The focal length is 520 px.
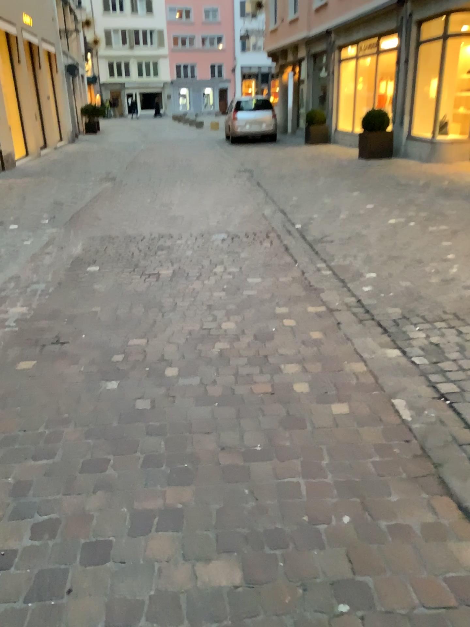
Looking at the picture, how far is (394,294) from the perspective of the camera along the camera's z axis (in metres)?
3.76

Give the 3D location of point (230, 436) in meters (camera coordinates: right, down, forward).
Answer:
(-0.02, 0.54, 2.16)

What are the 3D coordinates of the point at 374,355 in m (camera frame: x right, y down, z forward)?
(0.78, 0.27, 2.87)

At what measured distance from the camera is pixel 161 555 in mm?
1564

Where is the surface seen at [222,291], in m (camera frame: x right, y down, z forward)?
(-0.09, -0.12, 3.92)

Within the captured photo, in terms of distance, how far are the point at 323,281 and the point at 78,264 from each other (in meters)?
2.24

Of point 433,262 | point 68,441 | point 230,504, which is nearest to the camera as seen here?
point 230,504

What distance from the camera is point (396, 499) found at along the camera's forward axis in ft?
5.85

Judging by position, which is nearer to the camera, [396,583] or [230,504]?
[396,583]

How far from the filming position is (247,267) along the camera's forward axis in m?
4.52

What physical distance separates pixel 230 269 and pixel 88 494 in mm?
2846

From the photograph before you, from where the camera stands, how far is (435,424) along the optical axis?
2209mm

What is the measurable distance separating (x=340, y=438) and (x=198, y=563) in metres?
0.84

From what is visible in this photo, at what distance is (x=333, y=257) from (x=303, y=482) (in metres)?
3.16

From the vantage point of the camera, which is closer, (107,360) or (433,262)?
(107,360)

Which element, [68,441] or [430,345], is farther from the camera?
[430,345]

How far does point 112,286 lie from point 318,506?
2.81 m

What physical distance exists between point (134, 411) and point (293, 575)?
43.6 inches

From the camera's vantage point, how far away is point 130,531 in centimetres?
166

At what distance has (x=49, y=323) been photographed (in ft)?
11.3

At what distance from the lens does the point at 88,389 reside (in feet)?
8.41

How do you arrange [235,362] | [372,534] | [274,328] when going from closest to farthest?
[372,534] < [235,362] < [274,328]

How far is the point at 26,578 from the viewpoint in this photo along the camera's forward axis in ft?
4.97
